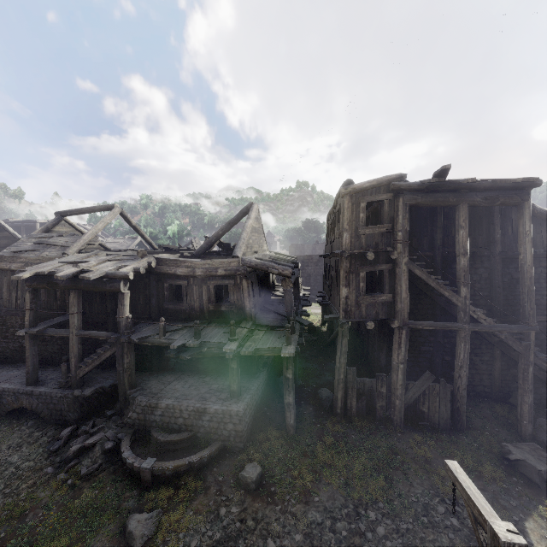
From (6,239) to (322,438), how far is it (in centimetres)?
3217

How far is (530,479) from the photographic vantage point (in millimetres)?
8883

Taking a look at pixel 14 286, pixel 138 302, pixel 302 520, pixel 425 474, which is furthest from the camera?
pixel 14 286

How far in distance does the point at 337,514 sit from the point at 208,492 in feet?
13.1

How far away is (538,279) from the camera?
12.4 m

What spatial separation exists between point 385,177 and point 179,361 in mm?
12697

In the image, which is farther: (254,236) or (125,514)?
(254,236)

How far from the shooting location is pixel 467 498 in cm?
423

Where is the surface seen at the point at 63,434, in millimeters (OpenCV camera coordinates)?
(-8319, 6388, 10844)

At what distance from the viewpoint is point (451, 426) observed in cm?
1097

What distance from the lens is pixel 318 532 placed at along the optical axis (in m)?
7.58

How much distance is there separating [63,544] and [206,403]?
196 inches

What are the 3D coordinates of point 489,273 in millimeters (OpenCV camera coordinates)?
(9937, -20, 12594)

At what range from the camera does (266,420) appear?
11.5 m

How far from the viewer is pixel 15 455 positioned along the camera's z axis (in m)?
10.3

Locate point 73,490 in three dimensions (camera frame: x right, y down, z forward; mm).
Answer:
(-6527, 7055, 8906)

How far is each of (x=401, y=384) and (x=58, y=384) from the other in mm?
15065

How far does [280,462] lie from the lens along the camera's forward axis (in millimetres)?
9625

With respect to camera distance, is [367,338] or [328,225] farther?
[328,225]

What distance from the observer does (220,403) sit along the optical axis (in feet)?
34.9

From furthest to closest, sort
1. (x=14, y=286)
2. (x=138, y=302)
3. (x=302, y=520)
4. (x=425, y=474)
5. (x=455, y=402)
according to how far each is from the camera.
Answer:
(x=14, y=286)
(x=138, y=302)
(x=455, y=402)
(x=425, y=474)
(x=302, y=520)

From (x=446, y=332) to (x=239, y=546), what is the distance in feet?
37.7
